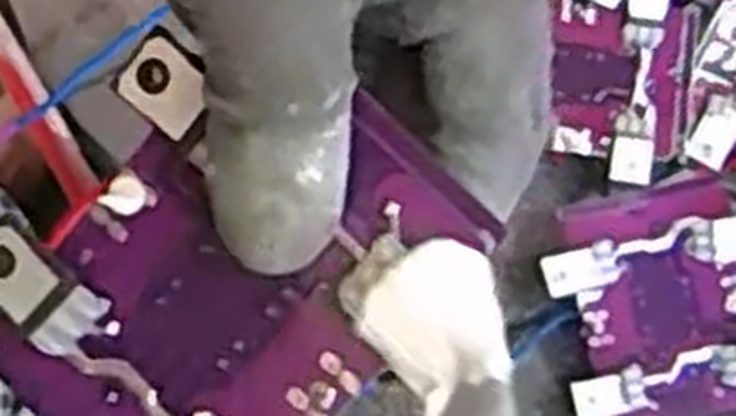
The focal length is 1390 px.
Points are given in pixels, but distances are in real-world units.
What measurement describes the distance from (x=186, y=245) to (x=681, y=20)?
0.37m

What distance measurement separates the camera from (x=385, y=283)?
25.4 centimetres

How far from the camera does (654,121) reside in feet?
1.93

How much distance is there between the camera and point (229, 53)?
236 millimetres

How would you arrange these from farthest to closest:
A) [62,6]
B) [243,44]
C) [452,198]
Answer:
[62,6] → [452,198] → [243,44]

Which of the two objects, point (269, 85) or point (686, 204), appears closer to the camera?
point (269, 85)

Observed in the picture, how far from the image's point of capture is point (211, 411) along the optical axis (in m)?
0.28

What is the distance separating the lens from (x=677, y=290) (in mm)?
559

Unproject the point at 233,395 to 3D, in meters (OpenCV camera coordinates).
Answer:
(-0.027, 0.037, 0.277)

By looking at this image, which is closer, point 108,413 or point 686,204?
point 108,413

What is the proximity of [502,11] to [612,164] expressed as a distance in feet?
1.13

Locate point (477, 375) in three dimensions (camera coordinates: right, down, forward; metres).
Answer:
(0.019, 0.029, 0.242)

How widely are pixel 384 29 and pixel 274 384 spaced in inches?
2.84

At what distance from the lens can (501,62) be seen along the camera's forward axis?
9.99 inches

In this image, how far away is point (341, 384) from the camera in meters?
0.27

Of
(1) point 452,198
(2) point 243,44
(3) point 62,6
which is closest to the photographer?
(2) point 243,44

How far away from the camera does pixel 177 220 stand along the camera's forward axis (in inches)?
10.81

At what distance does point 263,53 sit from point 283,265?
43 mm

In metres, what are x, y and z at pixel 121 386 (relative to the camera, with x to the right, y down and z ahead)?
(-0.050, 0.036, 0.283)

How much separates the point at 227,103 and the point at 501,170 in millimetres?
53

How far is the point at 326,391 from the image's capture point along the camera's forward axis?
27.1cm

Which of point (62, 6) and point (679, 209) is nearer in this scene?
point (679, 209)

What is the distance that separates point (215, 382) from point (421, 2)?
3.39 inches
